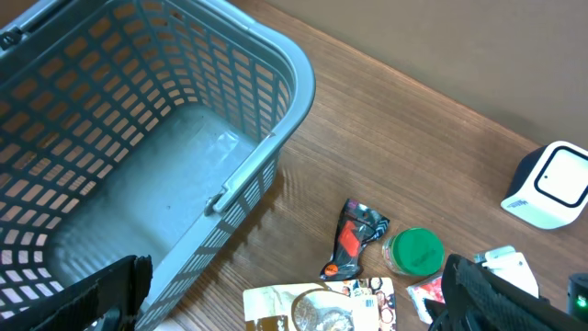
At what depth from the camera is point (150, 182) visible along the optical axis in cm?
51.9

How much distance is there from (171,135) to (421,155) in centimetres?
46.8

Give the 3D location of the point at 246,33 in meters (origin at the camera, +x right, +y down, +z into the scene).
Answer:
(-0.050, -0.138, 0.310)

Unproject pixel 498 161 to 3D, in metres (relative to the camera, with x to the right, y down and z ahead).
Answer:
(0.385, -0.009, 0.559)

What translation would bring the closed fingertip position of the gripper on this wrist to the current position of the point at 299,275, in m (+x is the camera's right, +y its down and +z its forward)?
(0.010, 0.146, 0.393)

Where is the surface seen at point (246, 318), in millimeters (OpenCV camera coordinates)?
(-74, 235, 457)

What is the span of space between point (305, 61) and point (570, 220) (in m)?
0.492

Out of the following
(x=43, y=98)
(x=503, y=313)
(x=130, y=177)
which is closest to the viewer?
(x=503, y=313)

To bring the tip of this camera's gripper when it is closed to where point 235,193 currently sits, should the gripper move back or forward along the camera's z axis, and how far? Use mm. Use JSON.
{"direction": "forward", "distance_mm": 152}

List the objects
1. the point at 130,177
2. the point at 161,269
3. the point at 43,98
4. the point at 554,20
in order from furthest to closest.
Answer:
the point at 130,177 → the point at 554,20 → the point at 43,98 → the point at 161,269

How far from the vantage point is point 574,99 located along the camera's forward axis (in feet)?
1.598

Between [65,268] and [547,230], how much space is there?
0.808 meters

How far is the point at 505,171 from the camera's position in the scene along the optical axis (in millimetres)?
552

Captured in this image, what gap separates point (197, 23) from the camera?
35.9 centimetres

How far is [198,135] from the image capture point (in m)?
0.550

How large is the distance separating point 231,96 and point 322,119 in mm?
199

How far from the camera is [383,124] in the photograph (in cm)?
58.4

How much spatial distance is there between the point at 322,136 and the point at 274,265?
0.251m

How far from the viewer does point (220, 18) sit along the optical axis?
0.322 metres

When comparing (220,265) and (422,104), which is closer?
(220,265)

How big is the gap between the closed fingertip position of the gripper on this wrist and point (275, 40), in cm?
25.7

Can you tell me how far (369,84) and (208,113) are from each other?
33.0cm

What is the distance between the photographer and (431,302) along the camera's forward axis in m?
0.422

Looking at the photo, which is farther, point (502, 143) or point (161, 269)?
point (502, 143)

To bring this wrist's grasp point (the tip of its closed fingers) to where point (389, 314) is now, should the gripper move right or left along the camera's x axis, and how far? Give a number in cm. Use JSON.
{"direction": "right", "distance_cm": 14.3}

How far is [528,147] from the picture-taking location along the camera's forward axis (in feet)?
1.866

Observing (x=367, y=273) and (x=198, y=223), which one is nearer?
(x=198, y=223)
